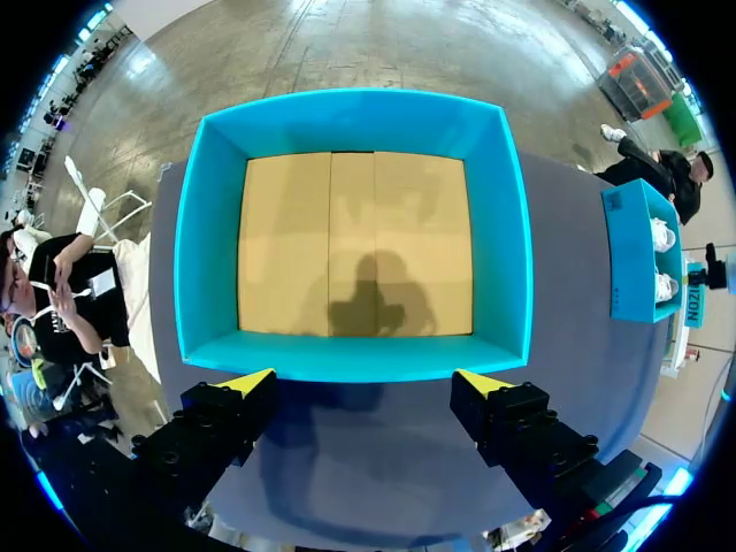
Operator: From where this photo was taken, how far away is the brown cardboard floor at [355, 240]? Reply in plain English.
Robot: By my estimate, the brown cardboard floor at [355, 240] is 339 millimetres from the camera.
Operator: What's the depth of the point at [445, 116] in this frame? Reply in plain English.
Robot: Relative to the camera, the point at [445, 116] sits at a depth of 240 millimetres.
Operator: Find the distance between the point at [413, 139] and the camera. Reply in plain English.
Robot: Along the camera's viewing axis, the point at [413, 139] is 301 millimetres out.
